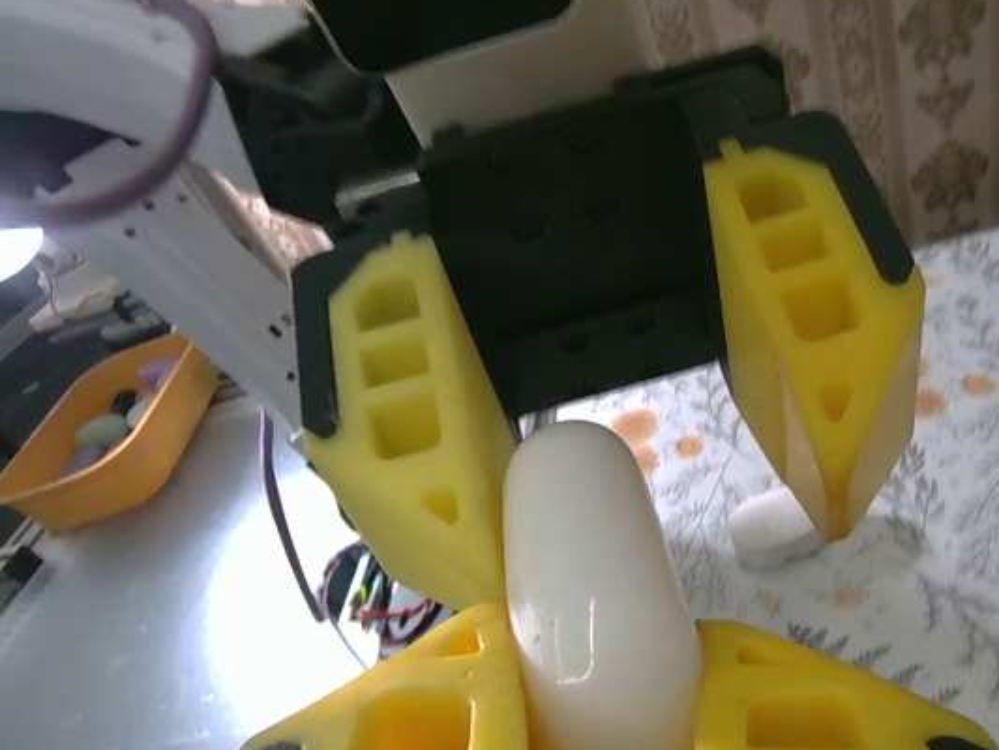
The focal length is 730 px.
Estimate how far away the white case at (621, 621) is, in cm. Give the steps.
Actual size ≈ 1.8 cm
Opposite edges: (516, 639), (688, 611)
Size in pixels = √((688 − 516)² + (639 − 611)²) = 174 px
Depth = focal length × actual size ÷ size in pixels = 730 × 1.8 ÷ 174 = 7.6 cm
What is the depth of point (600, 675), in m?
0.07
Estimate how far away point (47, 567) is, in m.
0.70
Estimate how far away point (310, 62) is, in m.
0.26
